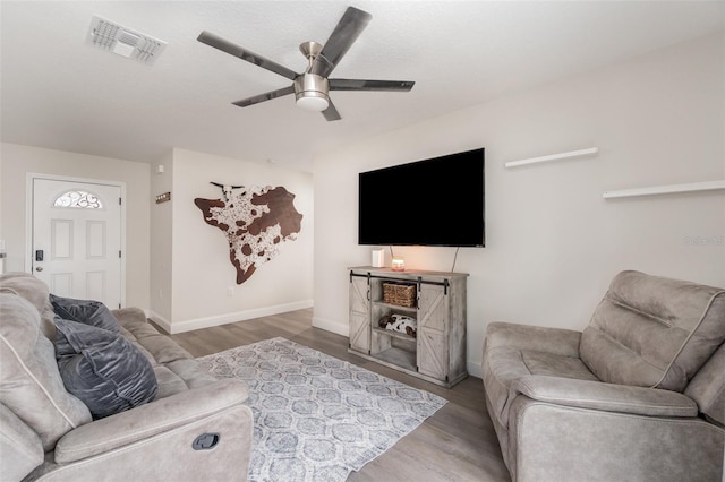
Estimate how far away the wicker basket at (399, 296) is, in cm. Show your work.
Edge pixels: (382, 294), (416, 294)
True size ≈ 32.4 cm
Size in pixels = 416 − 382 = 34 px
Focal length ≈ 310 px
Distance = focal length × true size ÷ size in pixels = 310 × 32.4 ÷ 34 = 295.4 cm
